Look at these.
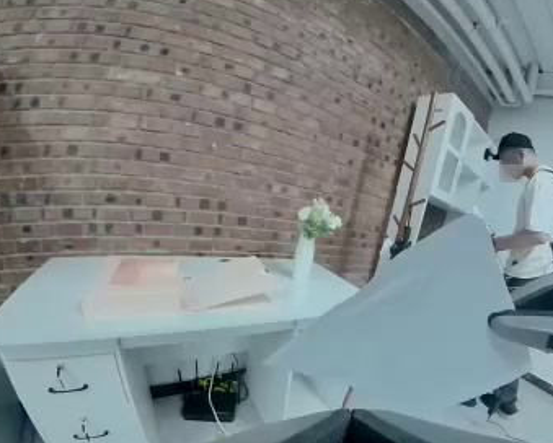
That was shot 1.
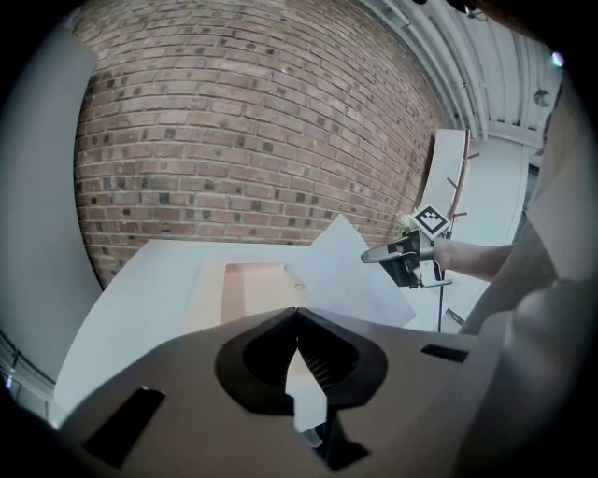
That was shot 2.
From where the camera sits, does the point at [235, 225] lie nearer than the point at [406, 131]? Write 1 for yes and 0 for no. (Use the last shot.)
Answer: 1
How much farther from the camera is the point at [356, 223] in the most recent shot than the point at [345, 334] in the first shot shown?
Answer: 64.4 cm
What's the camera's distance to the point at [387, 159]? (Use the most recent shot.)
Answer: 73.4 cm
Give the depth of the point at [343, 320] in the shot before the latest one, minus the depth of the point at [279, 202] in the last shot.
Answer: -40.0 cm
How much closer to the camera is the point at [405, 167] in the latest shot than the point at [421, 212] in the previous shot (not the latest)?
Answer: 46.3 cm
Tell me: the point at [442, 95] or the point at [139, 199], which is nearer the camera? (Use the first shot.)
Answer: the point at [139, 199]
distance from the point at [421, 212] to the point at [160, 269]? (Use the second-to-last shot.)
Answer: 133.2 cm
